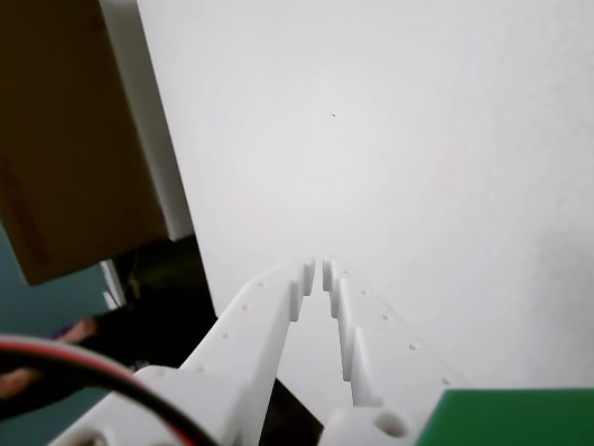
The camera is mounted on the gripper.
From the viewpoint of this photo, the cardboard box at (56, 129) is 67.0 cm away.
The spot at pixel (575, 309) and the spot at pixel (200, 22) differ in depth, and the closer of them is the spot at pixel (575, 309).
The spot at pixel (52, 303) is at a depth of 270.8 cm.
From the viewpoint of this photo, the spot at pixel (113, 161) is 73.8 cm away.
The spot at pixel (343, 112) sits 18.7 cm from the camera.
